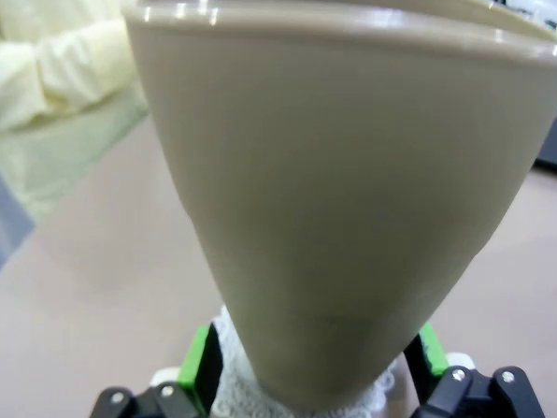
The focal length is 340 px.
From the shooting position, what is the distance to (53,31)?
0.352 metres

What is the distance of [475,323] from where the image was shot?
6.59 inches

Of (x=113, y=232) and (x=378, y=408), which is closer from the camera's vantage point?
(x=378, y=408)

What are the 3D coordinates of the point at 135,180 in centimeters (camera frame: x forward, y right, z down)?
(26.9, -12.0, -2.5)

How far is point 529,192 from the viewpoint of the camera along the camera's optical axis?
25.3cm

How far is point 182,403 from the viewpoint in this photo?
8.0 centimetres

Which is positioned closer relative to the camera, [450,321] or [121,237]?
[450,321]

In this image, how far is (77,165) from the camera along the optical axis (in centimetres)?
47.6

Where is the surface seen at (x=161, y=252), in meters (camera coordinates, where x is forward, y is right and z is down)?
(0.212, -0.076, 0.028)

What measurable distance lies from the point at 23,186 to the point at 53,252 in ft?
1.297

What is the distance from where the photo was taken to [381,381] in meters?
0.146

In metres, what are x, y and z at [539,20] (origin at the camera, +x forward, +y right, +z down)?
(1.511, 1.723, -1.269)

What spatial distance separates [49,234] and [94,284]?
77 mm

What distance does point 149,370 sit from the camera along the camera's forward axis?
0.153 metres

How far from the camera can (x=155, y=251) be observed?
0.697 feet

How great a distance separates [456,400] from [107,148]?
21.63 inches

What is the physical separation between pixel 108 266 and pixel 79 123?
34.1 cm

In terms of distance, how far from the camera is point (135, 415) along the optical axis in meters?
0.078

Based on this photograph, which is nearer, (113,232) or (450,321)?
(450,321)

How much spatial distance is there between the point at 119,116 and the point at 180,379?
492mm

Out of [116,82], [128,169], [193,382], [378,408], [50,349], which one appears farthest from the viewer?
[116,82]

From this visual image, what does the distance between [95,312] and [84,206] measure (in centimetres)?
10.7

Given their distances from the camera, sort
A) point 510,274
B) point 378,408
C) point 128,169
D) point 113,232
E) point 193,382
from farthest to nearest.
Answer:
1. point 128,169
2. point 113,232
3. point 510,274
4. point 378,408
5. point 193,382
